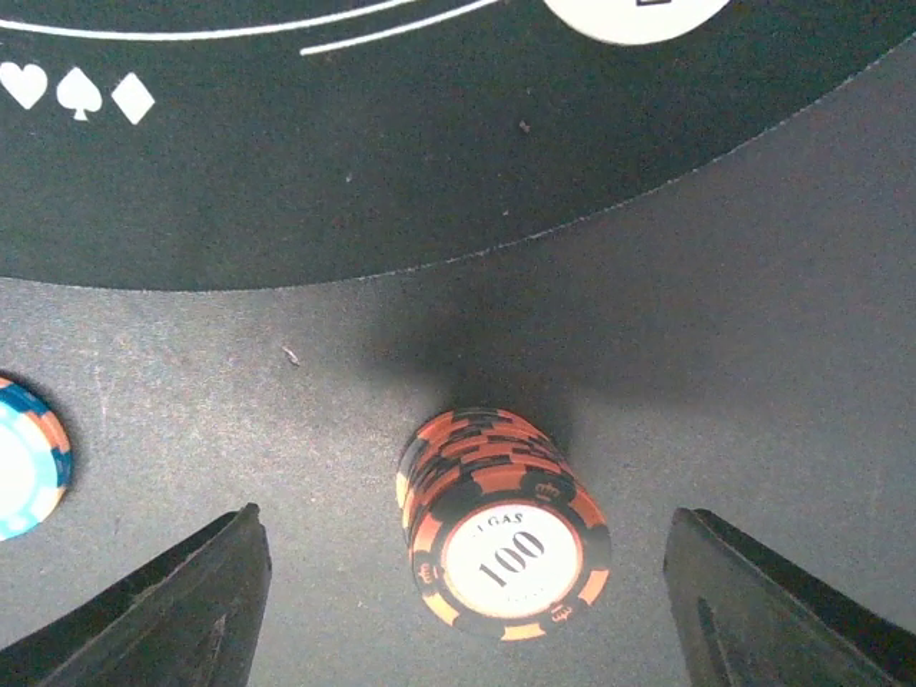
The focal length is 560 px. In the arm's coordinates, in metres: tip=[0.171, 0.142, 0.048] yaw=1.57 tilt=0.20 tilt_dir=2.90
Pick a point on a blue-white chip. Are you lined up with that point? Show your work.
Blue-white chip: at (36, 458)
Spot straight below the gripper: (467, 534)
Gap right in the picture ~ -0.099 m
Gap up in the picture ~ 0.000 m
Picture right, in the arm's axes = (cos(yaw), sin(yaw)) = (cos(1.57), sin(1.57)) = (0.001, 1.000)
Picture up, in the arm's axes = (-sin(yaw), cos(yaw)) = (-1.000, 0.001)
Move = gap right * picture right + gap up * picture up = -0.099 * (0.001, 1.000) + 0.000 * (-1.000, 0.001) = (0.000, -0.099) m
Target = tip + move = (0.171, 0.142) + (0.000, -0.099) = (0.171, 0.043) m
Length of the move = sqrt(0.000**2 + (-0.099)**2) = 0.099 m
Lined up (within 0.02 m)? 0.099 >= 0.02, so no
